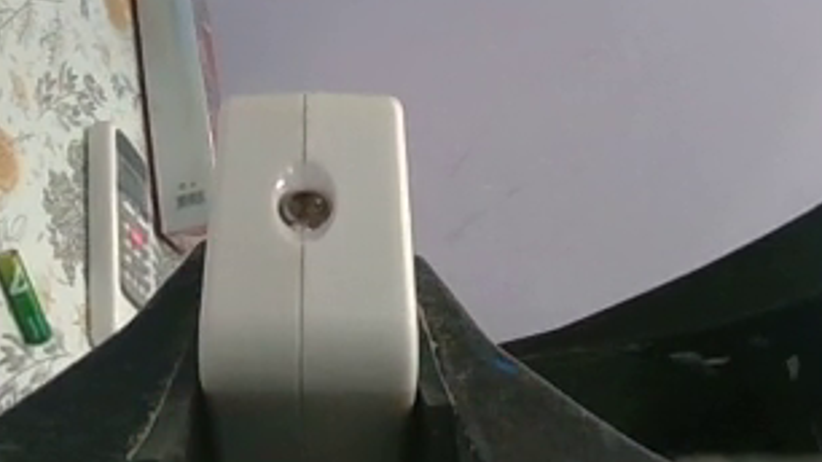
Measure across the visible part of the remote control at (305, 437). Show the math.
Real span ≈ 1.7 cm
Endpoints: (216, 437), (404, 437)
Span in pixels = 404 - 216 = 188 px
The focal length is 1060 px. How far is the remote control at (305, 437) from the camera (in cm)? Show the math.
Distance = focal length · real span / span in pixels = 1060 · 1.7 / 188 = 9.6 cm
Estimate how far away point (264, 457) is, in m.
0.10
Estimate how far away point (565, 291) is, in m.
0.80
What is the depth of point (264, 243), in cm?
9.7
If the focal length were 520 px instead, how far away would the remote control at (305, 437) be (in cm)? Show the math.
Distance = focal length · real span / span in pixels = 520 · 1.7 / 188 = 4.7 cm
